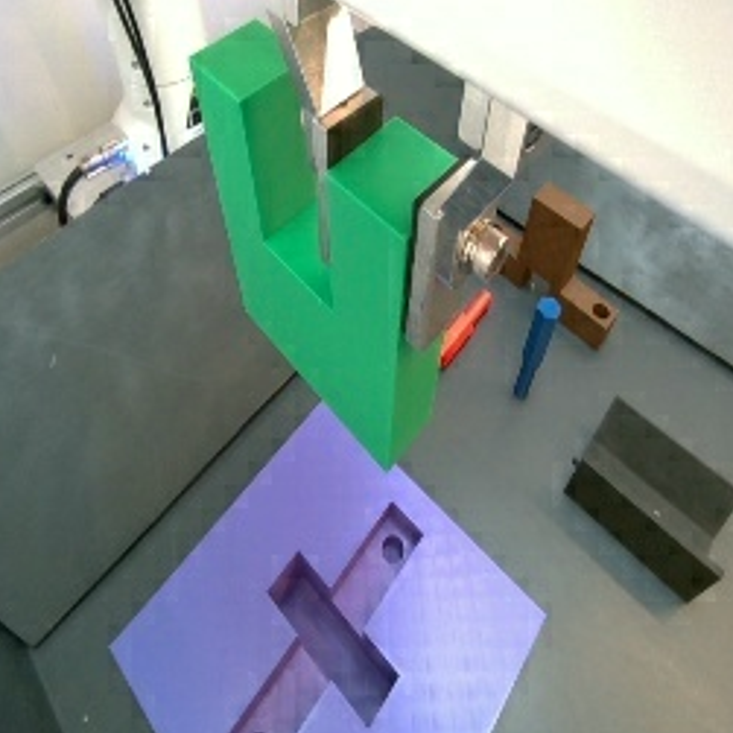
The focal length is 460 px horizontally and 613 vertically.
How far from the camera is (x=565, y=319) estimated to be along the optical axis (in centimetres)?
54.8

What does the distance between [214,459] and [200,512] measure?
4.3 centimetres

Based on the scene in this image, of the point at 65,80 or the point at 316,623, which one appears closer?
the point at 316,623

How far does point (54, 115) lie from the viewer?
2.448ft

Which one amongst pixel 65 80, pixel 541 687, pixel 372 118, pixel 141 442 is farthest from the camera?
pixel 65 80

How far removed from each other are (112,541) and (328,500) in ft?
0.653

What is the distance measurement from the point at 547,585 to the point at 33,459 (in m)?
0.445

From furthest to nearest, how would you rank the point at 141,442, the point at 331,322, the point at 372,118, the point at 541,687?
the point at 141,442, the point at 541,687, the point at 331,322, the point at 372,118

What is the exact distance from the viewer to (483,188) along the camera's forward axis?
12.0cm

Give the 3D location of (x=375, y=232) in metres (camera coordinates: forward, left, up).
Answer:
(0.134, -0.003, 0.029)

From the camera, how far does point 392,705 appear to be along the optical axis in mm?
313

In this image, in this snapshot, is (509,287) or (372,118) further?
(509,287)

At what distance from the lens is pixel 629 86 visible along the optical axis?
62mm

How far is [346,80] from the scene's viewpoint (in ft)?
0.457

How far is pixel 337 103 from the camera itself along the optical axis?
0.459ft

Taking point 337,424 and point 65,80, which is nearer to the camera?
point 337,424

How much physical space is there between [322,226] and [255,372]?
338mm

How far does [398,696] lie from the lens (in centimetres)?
31.5

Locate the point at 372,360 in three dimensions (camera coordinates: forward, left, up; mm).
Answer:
(171, -2, 2)

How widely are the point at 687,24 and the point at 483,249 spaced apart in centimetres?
6.6

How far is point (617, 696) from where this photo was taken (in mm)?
365

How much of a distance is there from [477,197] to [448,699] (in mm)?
286

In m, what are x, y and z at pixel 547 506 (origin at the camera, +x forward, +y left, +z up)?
(0.442, -0.174, -0.101)
